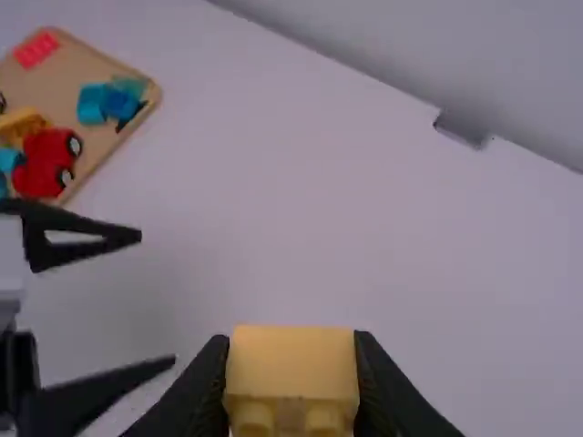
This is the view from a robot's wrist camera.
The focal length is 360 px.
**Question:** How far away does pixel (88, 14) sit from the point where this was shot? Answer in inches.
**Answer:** 22.6 in

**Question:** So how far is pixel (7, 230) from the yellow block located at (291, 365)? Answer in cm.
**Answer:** 20.4 cm

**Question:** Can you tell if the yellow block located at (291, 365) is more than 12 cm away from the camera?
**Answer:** Nope

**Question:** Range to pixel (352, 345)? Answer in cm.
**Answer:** 8.9 cm

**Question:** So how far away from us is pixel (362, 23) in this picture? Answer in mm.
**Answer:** 445 mm

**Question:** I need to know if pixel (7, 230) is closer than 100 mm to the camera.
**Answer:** Nope

